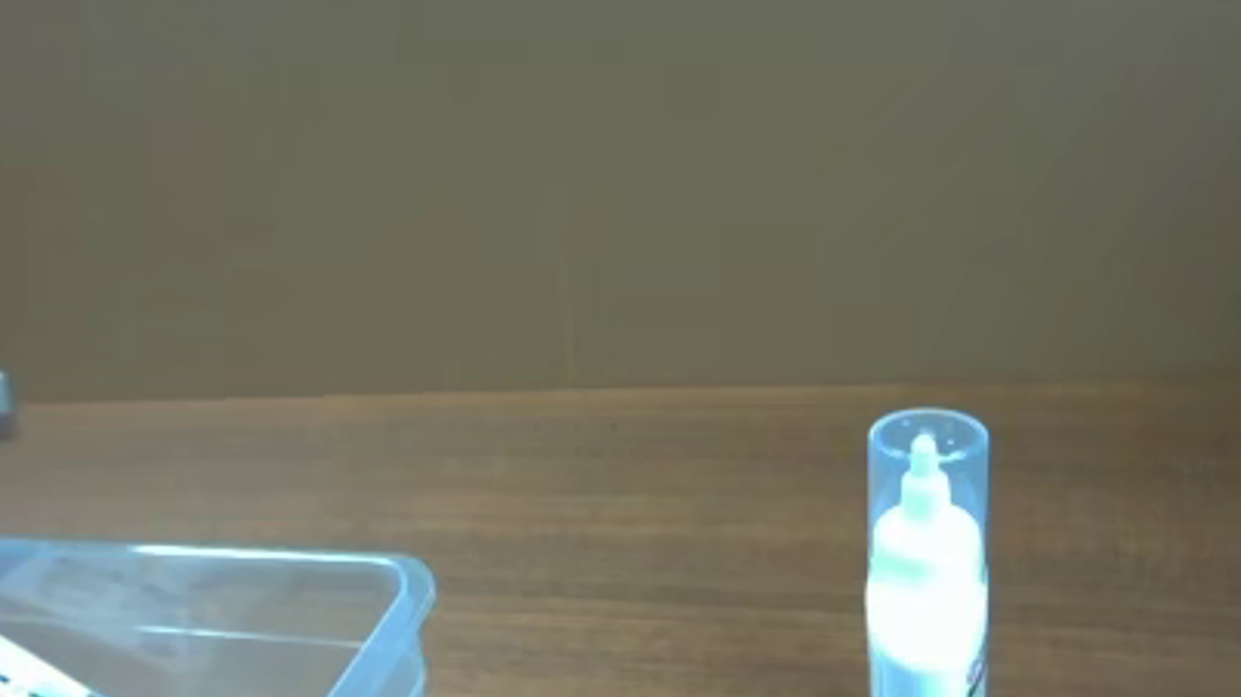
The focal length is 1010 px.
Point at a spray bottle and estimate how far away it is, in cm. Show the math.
Position in the image: (924, 442)
Endpoints: (871, 651), (982, 652)
Apparent size = √((982 − 871)² + (652 − 651)²) = 111 px
Physical size ≈ 2.8 cm
Distance from the camera = focal length × physical size ÷ apparent size = 1010 × 2.8 ÷ 111 = 25.5 cm
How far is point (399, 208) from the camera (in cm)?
64.7
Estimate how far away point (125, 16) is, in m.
0.630
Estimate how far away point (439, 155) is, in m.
0.624
